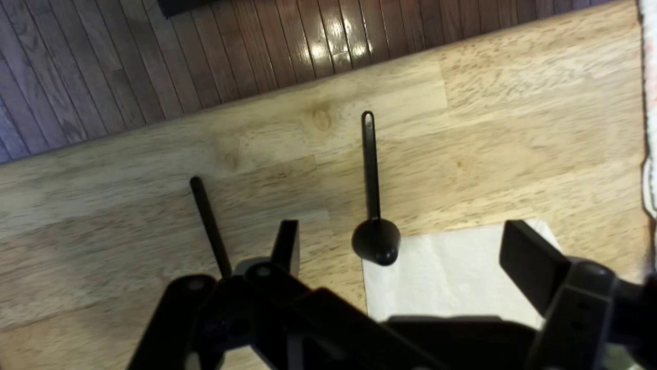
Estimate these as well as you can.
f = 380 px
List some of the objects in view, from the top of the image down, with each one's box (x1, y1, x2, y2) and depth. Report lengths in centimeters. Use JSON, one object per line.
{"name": "black utensil handle", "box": [361, 111, 381, 220], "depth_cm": 26.4}
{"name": "black spoon", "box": [352, 111, 401, 266], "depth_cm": 25.6}
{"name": "black utensil handle", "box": [189, 176, 233, 279], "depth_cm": 26.1}
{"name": "white paper napkin", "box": [363, 219, 560, 328], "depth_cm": 30.1}

